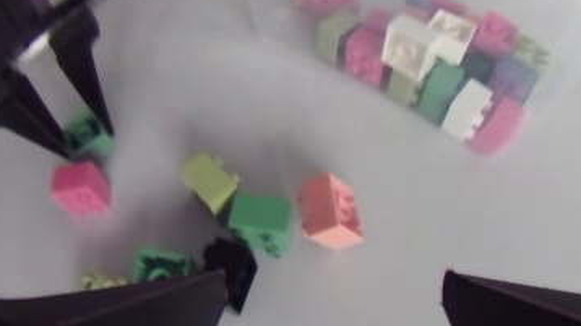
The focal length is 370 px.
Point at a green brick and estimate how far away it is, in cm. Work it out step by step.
Pixel: (262, 213)
Edge pixels: (229, 215), (289, 230)
Span in the image = sqrt((289 - 229)^2 + (230 - 215)^2) = 62 px
Real span: about 3.2 cm
Distance from the camera = focal length * real span / span in the image = 370 * 3.2 / 62 = 19.1 cm
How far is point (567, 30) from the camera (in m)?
0.14
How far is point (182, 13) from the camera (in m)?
0.31
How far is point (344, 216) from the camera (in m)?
0.20
